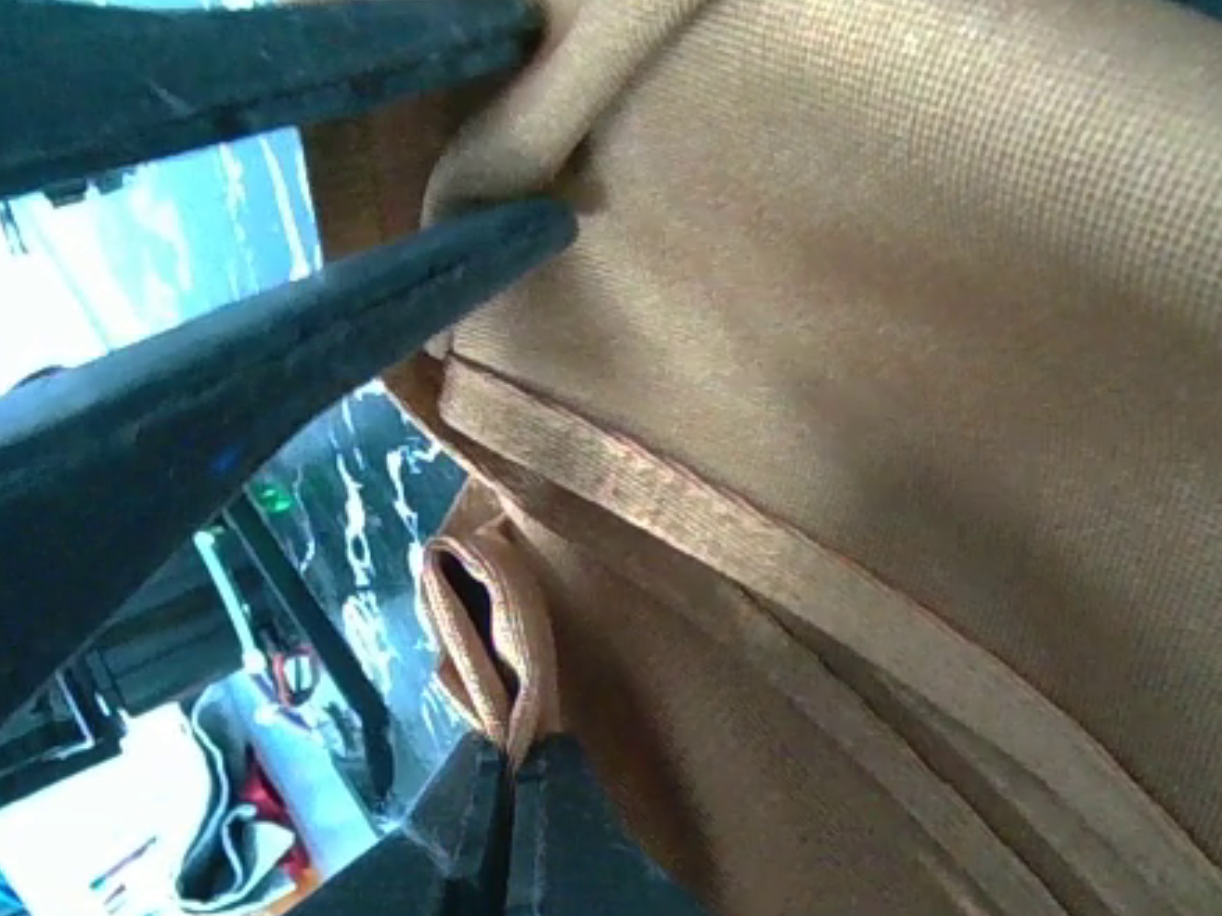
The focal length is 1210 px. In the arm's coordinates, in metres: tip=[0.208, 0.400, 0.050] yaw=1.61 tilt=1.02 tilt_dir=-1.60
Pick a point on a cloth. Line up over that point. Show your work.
Cloth: at (1100, 432)
Spot straight below the gripper: (610, 707)
Error right in the picture ≈ 0.043 m
Error up in the picture ≈ 0.067 m
Picture right, in the arm's axes = (cos(yaw), sin(yaw)) = (cos(1.61), sin(1.61)) = (-0.039, 0.999)
Picture up, in the arm's axes = (-sin(yaw), cos(yaw)) = (-0.999, -0.039)
Move = error right × picture right + error up × picture up = 0.043 × (-0.039, 0.999) + 0.067 × (-0.999, -0.039) = (-0.069, 0.040) m
Target = tip + move = (0.208, 0.400) + (-0.069, 0.040) = (0.139, 0.440) m
Distance to move = √((-0.069)² + 0.040²) = 0.080 m
Lined up before moving (within 0.02 m)? 0.080 ≥ 0.02, so no
